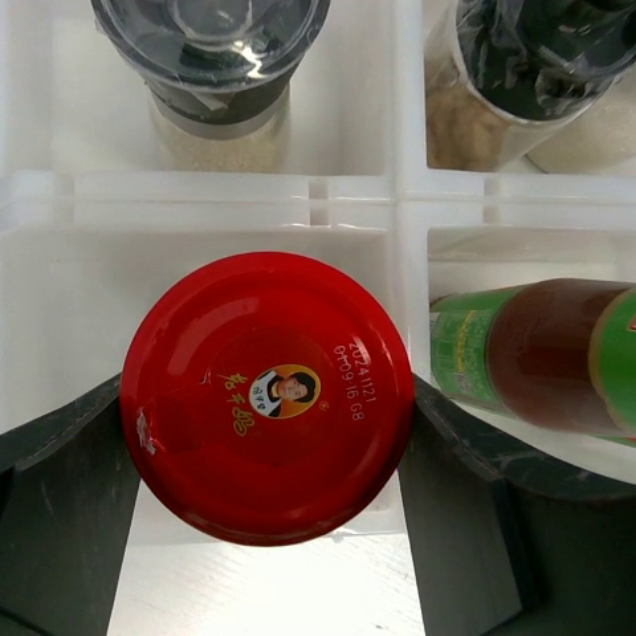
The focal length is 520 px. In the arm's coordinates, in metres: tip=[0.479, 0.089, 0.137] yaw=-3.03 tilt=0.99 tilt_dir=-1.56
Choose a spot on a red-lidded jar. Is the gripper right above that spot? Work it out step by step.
Red-lidded jar: pixel (263, 378)
Spot straight below the gripper: (270, 381)
Error right in the picture ~ -0.005 m
Error up in the picture ~ 0.002 m
Picture right, in the arm's axes = (cos(yaw), sin(yaw)) = (cos(-3.03), sin(-3.03)) = (-0.994, -0.111)
Picture up, in the arm's axes = (-sin(yaw), cos(yaw)) = (0.111, -0.994)
Move = error right * picture right + error up * picture up = -0.005 * (-0.994, -0.111) + 0.002 * (0.111, -0.994) = (0.005, -0.001) m
Goal = tip + move = (0.479, 0.089) + (0.005, -0.001) = (0.484, 0.088) m
Length of the move = sqrt(0.005**2 + (-0.001)**2) = 0.005 m
Lined up (within 0.02 m)? 0.005 < 0.02, so yes
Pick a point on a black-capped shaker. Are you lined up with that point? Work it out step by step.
Black-capped shaker: pixel (213, 39)
Spot straight below the gripper: (270, 381)
Error right in the picture ~ -0.017 m
Error up in the picture ~ 0.086 m
Picture right, in the arm's axes = (cos(yaw), sin(yaw)) = (cos(-3.03), sin(-3.03)) = (-0.994, -0.111)
Picture up, in the arm's axes = (-sin(yaw), cos(yaw)) = (0.111, -0.994)
Move = error right * picture right + error up * picture up = -0.017 * (-0.994, -0.111) + 0.086 * (0.111, -0.994) = (0.026, -0.084) m
Goal = tip + move = (0.479, 0.089) + (0.026, -0.084) = (0.505, 0.005) m
Length of the move = sqrt(0.026**2 + (-0.084)**2) = 0.088 m
Lined up (within 0.02 m)? 0.088 >= 0.02, so no
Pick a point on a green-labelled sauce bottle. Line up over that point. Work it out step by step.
Green-labelled sauce bottle: pixel (578, 358)
Spot straight below the gripper: (270, 381)
Error right in the picture ~ 0.083 m
Error up in the picture ~ 0.007 m
Picture right, in the arm's axes = (cos(yaw), sin(yaw)) = (cos(-3.03), sin(-3.03)) = (-0.994, -0.111)
Picture up, in the arm's axes = (-sin(yaw), cos(yaw)) = (0.111, -0.994)
Move = error right * picture right + error up * picture up = 0.083 * (-0.994, -0.111) + 0.007 * (0.111, -0.994) = (-0.082, -0.016) m
Goal = tip + move = (0.479, 0.089) + (-0.082, -0.016) = (0.397, 0.073) m
Length of the move = sqrt((-0.082)**2 + (-0.016)**2) = 0.084 m
Lined up before moving (within 0.02 m)? 0.084 >= 0.02, so no
